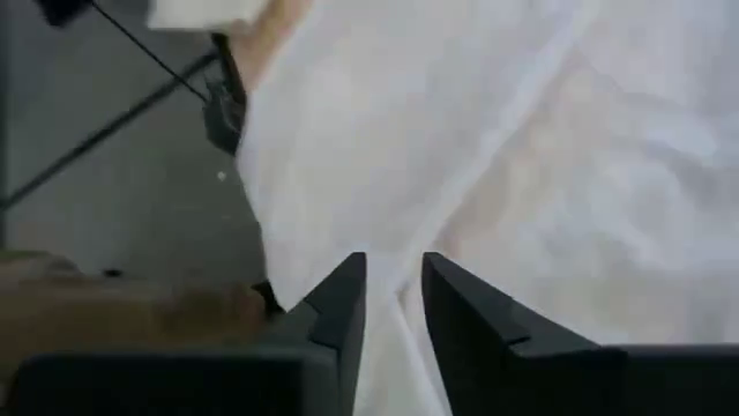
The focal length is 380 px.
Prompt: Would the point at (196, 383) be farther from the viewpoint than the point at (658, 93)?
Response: No

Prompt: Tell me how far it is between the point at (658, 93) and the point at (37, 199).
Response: 255.6 centimeters

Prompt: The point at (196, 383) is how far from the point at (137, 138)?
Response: 208.3 centimeters

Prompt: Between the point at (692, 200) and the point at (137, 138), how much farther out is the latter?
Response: 153.2 centimeters

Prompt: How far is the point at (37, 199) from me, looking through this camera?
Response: 193.5 centimeters

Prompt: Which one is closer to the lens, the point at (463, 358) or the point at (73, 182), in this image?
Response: The point at (463, 358)

